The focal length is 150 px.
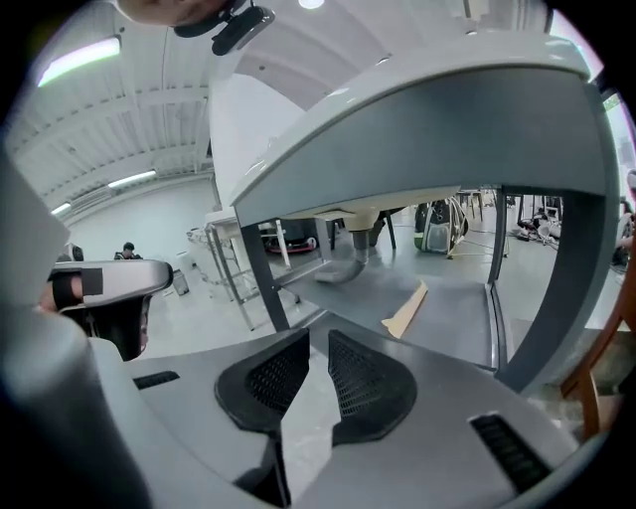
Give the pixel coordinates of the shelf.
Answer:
[458, 316]

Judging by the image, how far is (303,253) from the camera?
145.6 centimetres

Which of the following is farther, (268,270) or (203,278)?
(203,278)

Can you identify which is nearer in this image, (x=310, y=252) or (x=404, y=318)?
(x=404, y=318)

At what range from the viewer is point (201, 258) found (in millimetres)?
1426

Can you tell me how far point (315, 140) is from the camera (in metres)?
0.138

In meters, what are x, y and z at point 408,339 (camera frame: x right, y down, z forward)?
(0.162, 0.150, 0.228)

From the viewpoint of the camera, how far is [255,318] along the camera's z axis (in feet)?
3.546

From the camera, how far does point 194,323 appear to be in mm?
1074

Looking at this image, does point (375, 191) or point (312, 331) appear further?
point (312, 331)

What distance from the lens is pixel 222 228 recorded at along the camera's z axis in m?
0.779

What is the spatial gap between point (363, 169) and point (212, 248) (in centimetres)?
155.5

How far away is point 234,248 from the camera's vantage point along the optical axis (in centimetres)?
159.0

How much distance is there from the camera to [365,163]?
0.113 m

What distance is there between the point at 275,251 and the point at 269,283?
3.533ft

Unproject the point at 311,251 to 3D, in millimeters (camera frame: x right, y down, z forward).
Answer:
(-77, -55, 1487)

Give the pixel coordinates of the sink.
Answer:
(426, 130)

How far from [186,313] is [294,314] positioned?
1285mm

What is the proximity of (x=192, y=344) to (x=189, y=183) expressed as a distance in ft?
14.926
